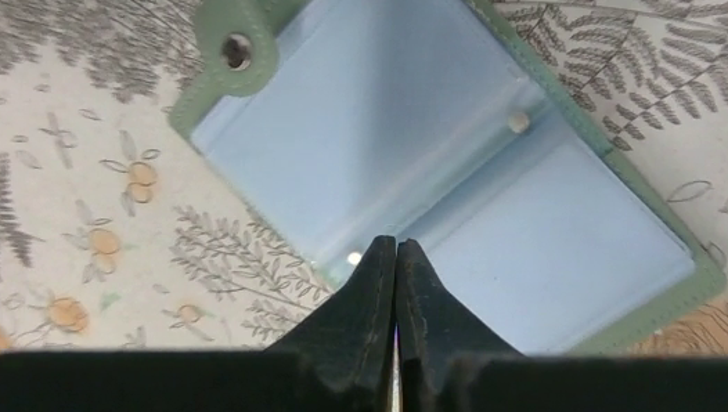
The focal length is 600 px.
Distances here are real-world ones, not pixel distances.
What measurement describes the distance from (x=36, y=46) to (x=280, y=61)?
0.298ft

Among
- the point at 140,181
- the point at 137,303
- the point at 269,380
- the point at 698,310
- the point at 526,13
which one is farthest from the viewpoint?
the point at 137,303

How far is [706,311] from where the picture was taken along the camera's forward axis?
0.186 m

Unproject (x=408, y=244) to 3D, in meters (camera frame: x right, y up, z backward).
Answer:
(0.011, -0.009, -0.139)

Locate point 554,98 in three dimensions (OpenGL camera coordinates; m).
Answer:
(0.056, 0.032, -0.172)

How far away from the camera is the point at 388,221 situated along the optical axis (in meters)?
0.199

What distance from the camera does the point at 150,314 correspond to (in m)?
0.246

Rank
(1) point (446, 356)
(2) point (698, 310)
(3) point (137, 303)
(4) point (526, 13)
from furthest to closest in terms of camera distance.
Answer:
(3) point (137, 303), (2) point (698, 310), (4) point (526, 13), (1) point (446, 356)

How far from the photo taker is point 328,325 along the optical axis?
91 mm

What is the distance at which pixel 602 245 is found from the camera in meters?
0.184

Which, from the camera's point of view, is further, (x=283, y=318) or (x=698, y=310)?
(x=283, y=318)

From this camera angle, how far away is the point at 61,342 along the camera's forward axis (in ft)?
0.868

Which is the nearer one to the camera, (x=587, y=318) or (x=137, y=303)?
(x=587, y=318)

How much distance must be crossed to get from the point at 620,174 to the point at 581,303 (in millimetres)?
44

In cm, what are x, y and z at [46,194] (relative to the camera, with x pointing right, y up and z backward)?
(-12.1, 0.5, -23.5)

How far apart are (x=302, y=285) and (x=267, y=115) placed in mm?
64

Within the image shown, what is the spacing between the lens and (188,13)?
0.191m

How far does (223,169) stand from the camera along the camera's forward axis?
21.1 cm

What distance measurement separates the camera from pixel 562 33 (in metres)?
0.165

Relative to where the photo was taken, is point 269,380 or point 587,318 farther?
point 587,318

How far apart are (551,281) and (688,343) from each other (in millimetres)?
50

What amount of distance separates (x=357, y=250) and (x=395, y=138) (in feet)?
0.141

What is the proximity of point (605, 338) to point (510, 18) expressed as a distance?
10.8 centimetres
